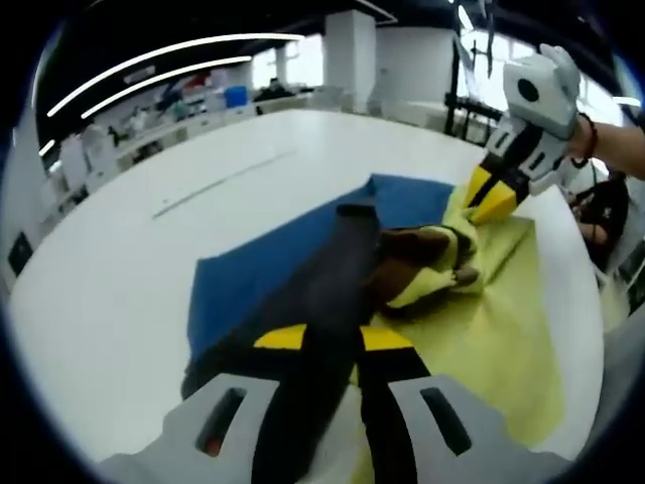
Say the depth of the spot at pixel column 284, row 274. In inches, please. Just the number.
5.8
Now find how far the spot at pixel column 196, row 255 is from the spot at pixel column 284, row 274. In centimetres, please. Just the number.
9.7
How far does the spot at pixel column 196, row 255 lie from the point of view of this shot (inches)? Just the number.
6.7
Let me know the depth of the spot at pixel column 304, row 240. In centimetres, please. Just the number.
17.4
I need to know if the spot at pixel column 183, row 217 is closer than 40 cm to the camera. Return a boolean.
True
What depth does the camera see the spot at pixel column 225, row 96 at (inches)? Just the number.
72.5
